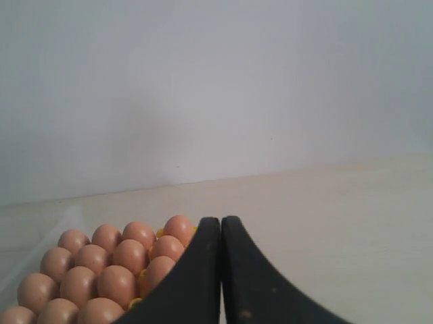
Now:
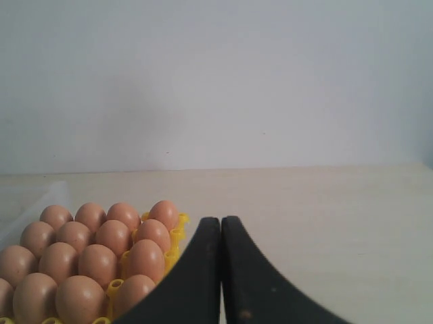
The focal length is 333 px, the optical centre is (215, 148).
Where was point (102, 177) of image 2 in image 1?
[115, 198]
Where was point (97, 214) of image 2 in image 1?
[112, 235]
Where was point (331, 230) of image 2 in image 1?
[348, 230]
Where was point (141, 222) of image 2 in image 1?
[156, 239]
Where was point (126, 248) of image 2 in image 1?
[143, 267]
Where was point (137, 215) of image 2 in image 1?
[151, 233]
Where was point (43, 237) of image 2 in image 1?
[62, 263]
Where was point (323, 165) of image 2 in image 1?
[333, 165]
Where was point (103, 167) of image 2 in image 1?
[116, 188]
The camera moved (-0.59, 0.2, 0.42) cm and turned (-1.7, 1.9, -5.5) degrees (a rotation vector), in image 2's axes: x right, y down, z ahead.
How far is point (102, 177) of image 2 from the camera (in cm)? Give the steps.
In image 1: (115, 198)
Lens distortion: small
Without the rotation = (115, 198) rotated by (1.7, -1.9, 5.5) degrees = (99, 178)
Parallax in x = 99 - 102 = -3 px, too small to triangulate
Estimated depth ≈ 69.6 cm
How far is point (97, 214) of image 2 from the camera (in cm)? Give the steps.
In image 1: (112, 235)
Lens distortion: small
Without the rotation = (112, 235) rotated by (1.7, -1.9, 5.5) degrees = (93, 215)
Parallax in x = 93 - 97 = -4 px, too small to triangulate
Estimated depth ≈ 43.5 cm
